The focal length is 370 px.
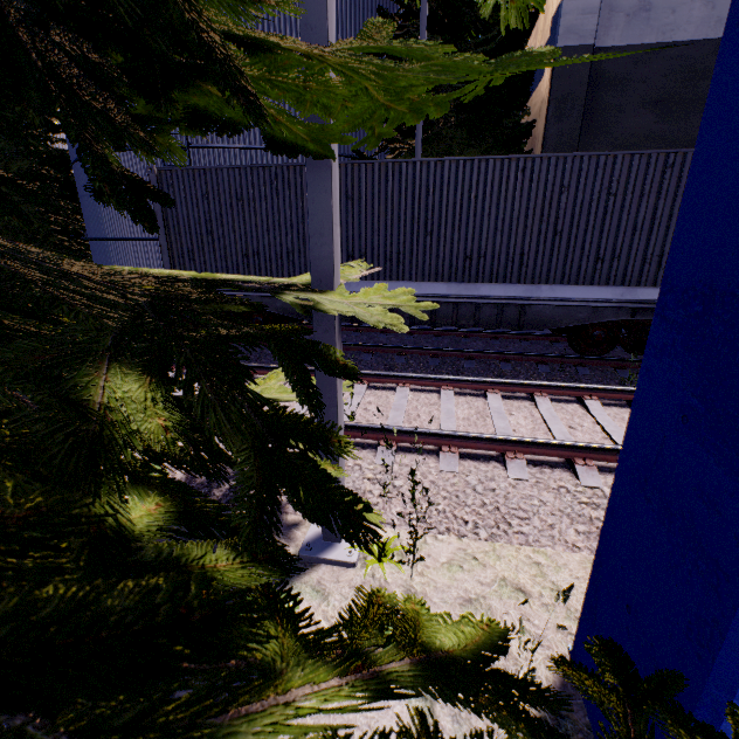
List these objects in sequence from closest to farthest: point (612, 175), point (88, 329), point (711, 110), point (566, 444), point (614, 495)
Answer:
point (88, 329) < point (711, 110) < point (614, 495) < point (566, 444) < point (612, 175)

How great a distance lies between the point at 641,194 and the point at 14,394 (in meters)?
9.02

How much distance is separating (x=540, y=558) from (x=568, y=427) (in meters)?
2.70

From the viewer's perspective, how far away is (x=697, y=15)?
939 centimetres

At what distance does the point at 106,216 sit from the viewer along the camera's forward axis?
15241 millimetres

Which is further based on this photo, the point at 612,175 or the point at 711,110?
the point at 612,175

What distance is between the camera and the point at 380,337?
1054 centimetres

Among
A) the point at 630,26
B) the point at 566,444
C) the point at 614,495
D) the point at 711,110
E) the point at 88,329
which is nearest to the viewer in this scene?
the point at 88,329

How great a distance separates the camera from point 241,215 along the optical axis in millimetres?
8419

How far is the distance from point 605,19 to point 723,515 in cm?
1371

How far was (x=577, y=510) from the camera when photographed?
3.82m

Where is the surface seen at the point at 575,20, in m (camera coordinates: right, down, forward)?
(5.36, -9.06, 9.67)

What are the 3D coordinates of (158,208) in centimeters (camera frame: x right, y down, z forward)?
(-490, -374, 869)

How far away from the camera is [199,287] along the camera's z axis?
2067 mm

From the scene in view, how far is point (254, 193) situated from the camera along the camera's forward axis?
27.0 feet

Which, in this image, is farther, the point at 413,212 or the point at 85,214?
the point at 85,214

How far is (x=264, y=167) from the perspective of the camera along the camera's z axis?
8.03m

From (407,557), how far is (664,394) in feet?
8.21

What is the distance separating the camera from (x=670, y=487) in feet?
5.27

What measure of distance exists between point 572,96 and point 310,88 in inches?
473

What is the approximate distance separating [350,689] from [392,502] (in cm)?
327

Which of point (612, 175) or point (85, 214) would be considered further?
point (85, 214)

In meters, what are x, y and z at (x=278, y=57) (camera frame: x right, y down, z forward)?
(-0.36, -1.23, 1.47)
